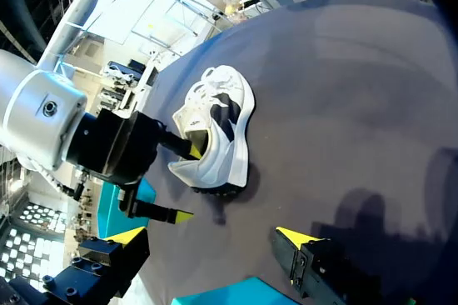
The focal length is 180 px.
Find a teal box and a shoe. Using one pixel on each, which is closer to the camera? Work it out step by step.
Teal box: at (112, 222), depth ≈ 46.6 cm
Shoe: at (214, 114), depth ≈ 28.3 cm
Compare the depths: 28.3 < 46.6
Closer: shoe
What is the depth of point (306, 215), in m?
0.202
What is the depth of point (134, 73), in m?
3.534
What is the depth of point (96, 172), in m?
0.152
